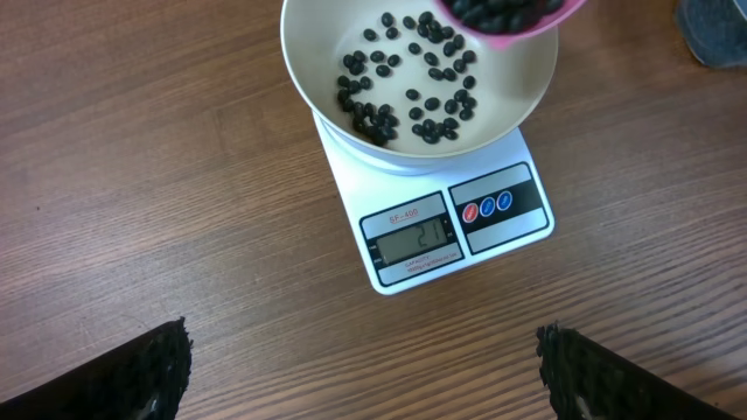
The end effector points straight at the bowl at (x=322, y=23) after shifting 3.7 cm left and 7.4 cm up.
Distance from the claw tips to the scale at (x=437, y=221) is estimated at 20.4 cm.
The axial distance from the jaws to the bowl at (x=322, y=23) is 23.0 cm.
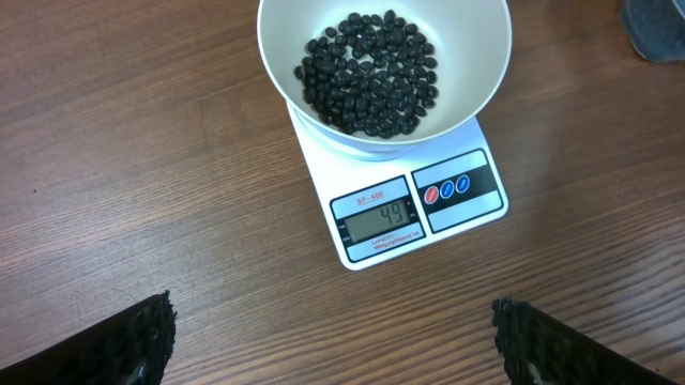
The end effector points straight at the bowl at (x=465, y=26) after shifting 9.4 cm right and 7.1 cm up.
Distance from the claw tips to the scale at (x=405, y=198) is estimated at 20.5 cm.
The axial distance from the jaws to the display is 18.0 cm.
